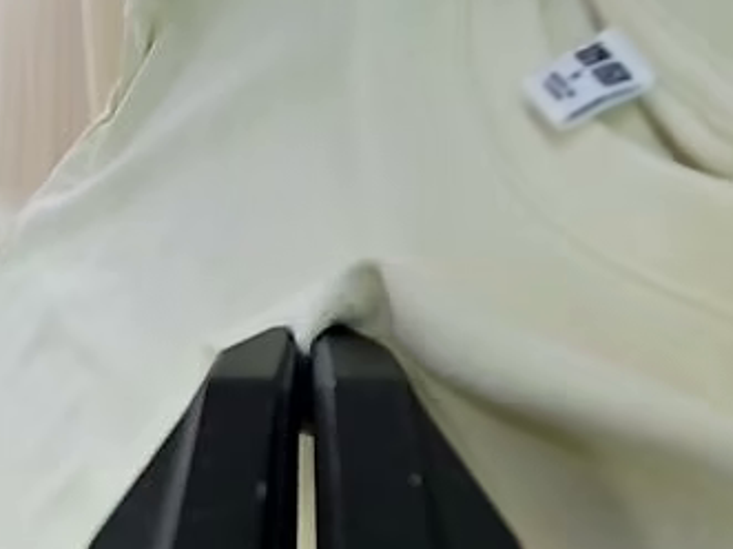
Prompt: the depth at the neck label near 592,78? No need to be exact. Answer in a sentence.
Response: From where the picture was taken, the neck label near 592,78 is about 12 centimeters away.

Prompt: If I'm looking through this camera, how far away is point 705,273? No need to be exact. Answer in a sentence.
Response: Measured from the camera, point 705,273 is 10 centimeters away.

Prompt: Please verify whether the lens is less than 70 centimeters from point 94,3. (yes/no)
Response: yes

